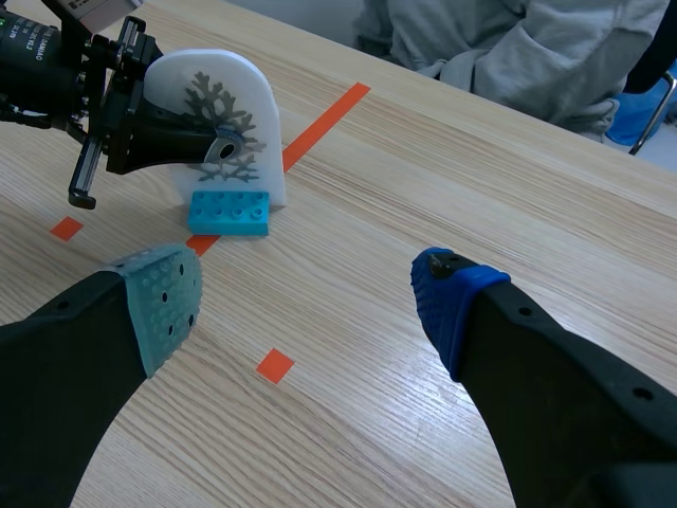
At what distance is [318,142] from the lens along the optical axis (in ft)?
1.41

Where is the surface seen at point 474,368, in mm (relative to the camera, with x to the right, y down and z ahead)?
(34, 31, 108)

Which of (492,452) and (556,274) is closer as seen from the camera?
(492,452)

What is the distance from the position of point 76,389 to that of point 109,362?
10mm

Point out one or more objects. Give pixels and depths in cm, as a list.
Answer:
- card (213,69): 25.6 cm
- small blue brick (227,215): 34.1 cm

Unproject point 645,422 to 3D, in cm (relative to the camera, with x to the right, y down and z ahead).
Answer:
(4.4, 2.5, 6.0)

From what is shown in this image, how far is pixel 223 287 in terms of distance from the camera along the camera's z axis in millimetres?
326

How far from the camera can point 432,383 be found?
0.29 m

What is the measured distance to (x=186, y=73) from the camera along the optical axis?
25.8cm

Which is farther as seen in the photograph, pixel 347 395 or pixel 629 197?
pixel 629 197

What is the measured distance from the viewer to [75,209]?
36.0 centimetres

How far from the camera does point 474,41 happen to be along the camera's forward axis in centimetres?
62.7

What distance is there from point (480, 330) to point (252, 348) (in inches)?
8.90

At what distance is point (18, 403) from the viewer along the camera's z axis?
0.226ft

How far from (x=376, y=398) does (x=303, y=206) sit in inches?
7.10

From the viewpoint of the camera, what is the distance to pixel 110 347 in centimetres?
9.3

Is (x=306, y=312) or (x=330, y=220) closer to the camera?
(x=306, y=312)

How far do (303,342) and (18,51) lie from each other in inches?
9.61
